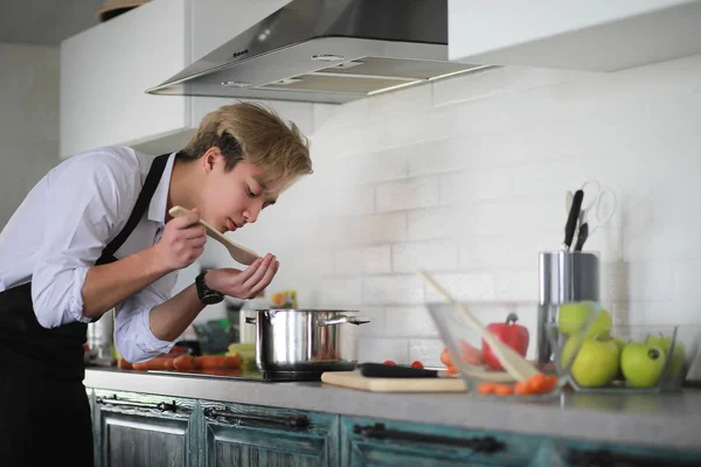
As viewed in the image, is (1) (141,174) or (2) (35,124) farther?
(2) (35,124)

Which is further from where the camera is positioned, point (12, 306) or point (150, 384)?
point (150, 384)

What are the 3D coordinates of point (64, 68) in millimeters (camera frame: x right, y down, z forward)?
(-1216, -704, 4305)

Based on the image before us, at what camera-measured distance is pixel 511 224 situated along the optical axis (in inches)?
113

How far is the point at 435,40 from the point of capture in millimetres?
2654

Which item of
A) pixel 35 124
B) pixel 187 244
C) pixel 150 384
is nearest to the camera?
pixel 187 244

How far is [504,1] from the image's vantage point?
226 centimetres

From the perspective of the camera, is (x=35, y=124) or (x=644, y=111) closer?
(x=644, y=111)

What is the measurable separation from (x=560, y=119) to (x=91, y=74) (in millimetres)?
2126

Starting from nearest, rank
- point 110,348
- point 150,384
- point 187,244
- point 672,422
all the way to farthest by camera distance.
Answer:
1. point 672,422
2. point 187,244
3. point 150,384
4. point 110,348

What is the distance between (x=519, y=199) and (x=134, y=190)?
1064 millimetres

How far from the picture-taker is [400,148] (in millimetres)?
3297

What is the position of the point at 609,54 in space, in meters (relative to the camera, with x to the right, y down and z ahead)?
(0.61, -0.42, 2.37)

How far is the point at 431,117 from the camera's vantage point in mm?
3184

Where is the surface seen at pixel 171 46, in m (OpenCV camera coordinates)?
(-0.63, -0.66, 3.54)

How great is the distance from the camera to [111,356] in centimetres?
373

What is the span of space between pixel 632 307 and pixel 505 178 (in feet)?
1.87

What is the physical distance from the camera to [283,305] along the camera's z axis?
3.63m

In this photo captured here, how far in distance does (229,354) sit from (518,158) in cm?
121

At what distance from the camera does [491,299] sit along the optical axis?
290cm

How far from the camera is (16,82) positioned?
508 cm

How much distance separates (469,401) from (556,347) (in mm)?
231

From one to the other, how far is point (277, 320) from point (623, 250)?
2.96 feet
